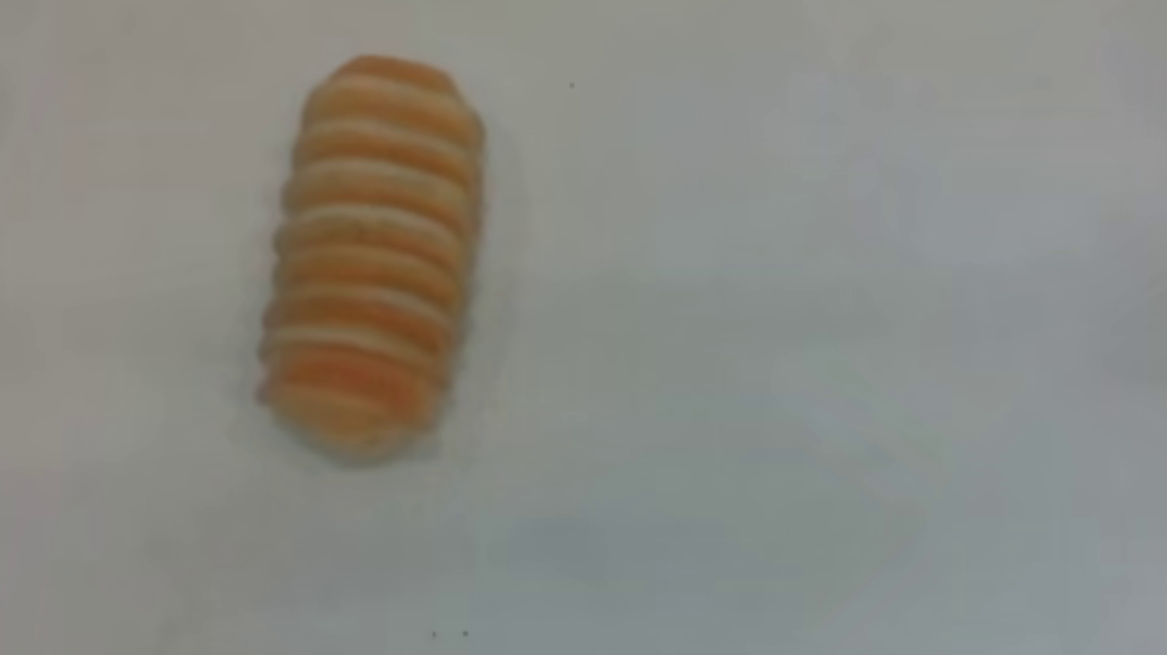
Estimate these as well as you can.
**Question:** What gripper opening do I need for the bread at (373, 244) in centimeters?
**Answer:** 6.3

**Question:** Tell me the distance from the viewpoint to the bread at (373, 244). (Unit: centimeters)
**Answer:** 45.1

